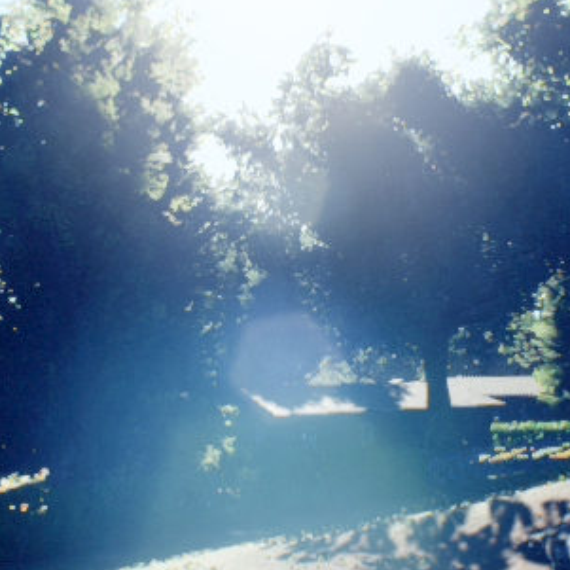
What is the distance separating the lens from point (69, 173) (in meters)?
19.0

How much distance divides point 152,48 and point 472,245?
21629 mm

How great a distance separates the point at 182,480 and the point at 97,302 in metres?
7.58

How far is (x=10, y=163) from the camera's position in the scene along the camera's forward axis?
18326mm

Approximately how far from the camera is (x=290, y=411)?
137 feet

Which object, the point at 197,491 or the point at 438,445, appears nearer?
the point at 197,491

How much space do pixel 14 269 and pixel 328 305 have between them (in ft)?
65.5

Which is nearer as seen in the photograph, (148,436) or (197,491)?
(197,491)

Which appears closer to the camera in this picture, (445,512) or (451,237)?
(445,512)

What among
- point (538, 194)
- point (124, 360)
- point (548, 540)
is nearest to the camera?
point (548, 540)

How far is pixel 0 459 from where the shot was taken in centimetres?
2295

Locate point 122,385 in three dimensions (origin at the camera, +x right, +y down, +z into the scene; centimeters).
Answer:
(-578, 352, 2163)

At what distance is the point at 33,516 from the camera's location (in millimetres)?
16588

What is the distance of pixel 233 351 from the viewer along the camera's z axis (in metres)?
65.1

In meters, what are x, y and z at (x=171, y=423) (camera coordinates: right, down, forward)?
(-4.75, 5.73, 25.53)

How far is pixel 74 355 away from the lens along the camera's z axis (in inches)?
999

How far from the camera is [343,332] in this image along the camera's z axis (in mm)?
41427

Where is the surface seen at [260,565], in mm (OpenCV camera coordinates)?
(-438, 4940, 10888)

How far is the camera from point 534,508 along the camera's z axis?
36.5ft

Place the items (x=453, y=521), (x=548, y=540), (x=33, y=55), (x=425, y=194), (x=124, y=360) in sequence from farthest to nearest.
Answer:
(x=425, y=194) > (x=33, y=55) > (x=124, y=360) > (x=453, y=521) > (x=548, y=540)

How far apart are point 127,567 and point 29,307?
13304 millimetres

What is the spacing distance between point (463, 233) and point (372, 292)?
24.2ft

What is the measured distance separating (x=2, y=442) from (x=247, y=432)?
1004 inches
